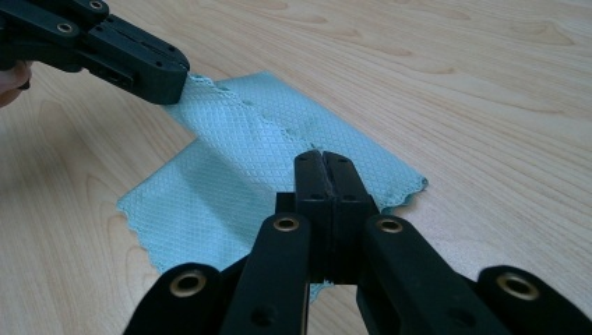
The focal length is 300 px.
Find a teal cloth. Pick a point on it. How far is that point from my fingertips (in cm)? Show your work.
Where the fingertips would meet: pixel (319, 185), depth ≈ 11.2 cm
Teal cloth: pixel (198, 208), depth ≈ 17.9 cm
Ahead = object depth - fingertip depth = 17.9 - 11.2 = 6.7 cm
Right of the fingertips ≈ -6.6 cm
Down from the fingertips ≈ 1.8 cm
Total distance = √(ahead² + right² + down²) = √(6.7² + (-6.6)² + 1.8²) = 9.6 cm
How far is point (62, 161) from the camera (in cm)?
22.8
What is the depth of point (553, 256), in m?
0.13
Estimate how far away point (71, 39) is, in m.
0.12
